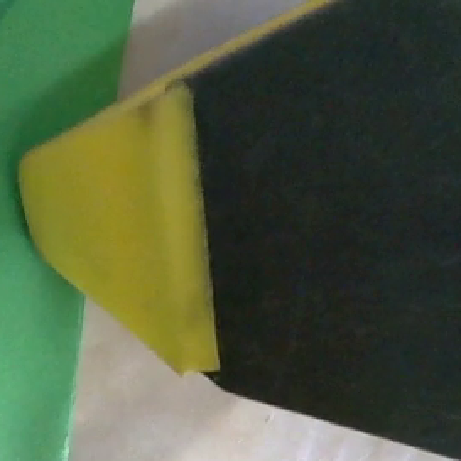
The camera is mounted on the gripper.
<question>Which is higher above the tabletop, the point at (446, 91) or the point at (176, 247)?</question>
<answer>point at (446, 91)</answer>
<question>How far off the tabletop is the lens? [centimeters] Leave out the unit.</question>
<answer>9.4</answer>
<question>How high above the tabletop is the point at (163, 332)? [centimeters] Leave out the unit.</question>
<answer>3.1</answer>
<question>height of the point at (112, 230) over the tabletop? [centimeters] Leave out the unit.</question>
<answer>2.6</answer>
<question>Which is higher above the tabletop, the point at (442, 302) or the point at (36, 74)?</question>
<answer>point at (442, 302)</answer>
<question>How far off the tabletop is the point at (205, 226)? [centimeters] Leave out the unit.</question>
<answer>3.9</answer>
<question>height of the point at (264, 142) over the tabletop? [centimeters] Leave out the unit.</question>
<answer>4.7</answer>
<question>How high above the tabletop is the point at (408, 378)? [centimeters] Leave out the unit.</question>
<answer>5.4</answer>
